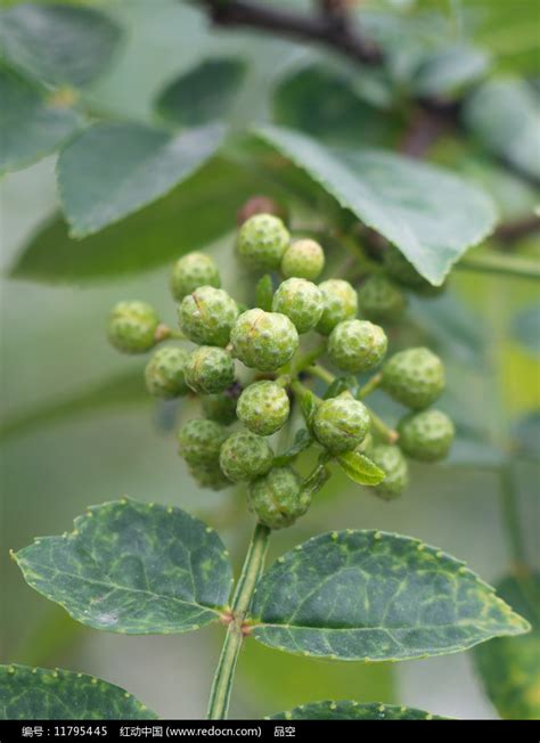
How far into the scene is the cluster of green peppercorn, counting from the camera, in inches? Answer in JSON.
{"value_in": 4.4}
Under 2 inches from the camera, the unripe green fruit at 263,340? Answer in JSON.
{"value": false}
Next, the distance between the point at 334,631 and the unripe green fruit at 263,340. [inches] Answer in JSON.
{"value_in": 0.9}
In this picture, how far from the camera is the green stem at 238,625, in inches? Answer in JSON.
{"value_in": 4.3}
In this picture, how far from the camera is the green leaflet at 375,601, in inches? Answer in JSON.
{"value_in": 4.2}
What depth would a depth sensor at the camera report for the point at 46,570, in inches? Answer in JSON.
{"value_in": 4.2}
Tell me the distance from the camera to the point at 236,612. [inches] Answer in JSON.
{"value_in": 4.3}
